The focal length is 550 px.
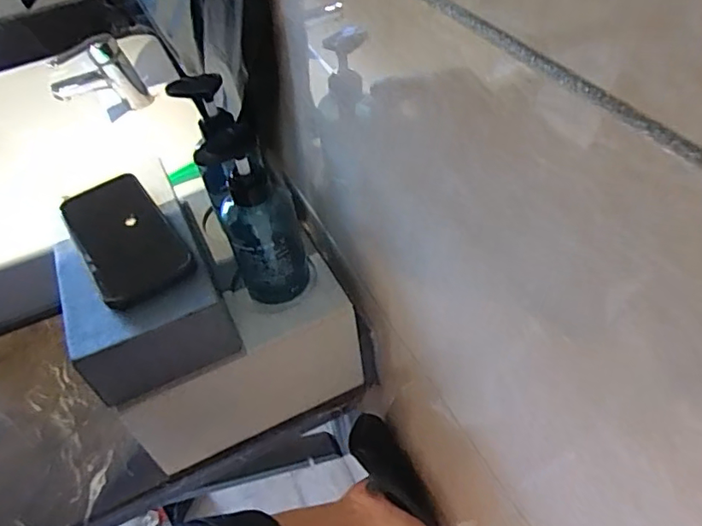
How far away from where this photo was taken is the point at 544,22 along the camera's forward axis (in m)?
0.18

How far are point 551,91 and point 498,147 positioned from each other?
1.72 inches

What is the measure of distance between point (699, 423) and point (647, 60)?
0.398ft

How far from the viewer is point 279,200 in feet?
1.67

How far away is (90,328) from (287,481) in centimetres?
41.3

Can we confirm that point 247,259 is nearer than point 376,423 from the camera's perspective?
Yes

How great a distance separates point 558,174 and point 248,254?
0.34 m

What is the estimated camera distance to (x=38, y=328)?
73.1 centimetres

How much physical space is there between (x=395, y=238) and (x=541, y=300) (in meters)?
0.16

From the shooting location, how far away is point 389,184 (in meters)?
0.37

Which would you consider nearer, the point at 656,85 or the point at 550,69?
the point at 656,85

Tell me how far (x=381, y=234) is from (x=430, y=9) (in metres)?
0.20

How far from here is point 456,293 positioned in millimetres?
339

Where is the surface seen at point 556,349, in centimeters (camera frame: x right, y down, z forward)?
(9.5, 4.0, 25.4)

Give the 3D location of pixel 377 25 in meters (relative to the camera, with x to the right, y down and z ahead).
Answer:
(0.015, -0.130, 0.302)

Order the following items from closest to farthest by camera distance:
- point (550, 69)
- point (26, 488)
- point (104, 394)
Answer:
point (550, 69), point (104, 394), point (26, 488)

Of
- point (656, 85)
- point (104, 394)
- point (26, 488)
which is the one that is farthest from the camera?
point (26, 488)

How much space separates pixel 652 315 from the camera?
18.8 centimetres

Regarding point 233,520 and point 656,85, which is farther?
point 233,520

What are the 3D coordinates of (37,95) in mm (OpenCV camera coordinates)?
(-577, -308, 1011)

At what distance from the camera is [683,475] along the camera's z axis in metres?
0.20

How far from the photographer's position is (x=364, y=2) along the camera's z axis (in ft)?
1.00

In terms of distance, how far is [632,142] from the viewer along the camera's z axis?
17.1 centimetres
